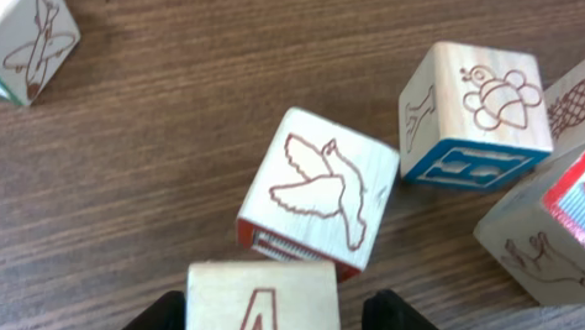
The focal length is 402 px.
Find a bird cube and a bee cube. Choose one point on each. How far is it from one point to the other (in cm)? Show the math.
Bird cube: at (320, 195), depth ≈ 9.0 cm
Bee cube: at (480, 114), depth ≈ 10.2 cm
Difference across the image ≈ 4.7 cm
Depth difference = 10.2 - 9.0 = 1.2 cm
Total distance = sqrt(difference across the image^2 + depth difference^2) = sqrt(4.7^2 + 1.2^2) = 4.9 cm
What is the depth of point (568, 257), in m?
0.096
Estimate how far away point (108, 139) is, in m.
0.122
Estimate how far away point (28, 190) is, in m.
0.114
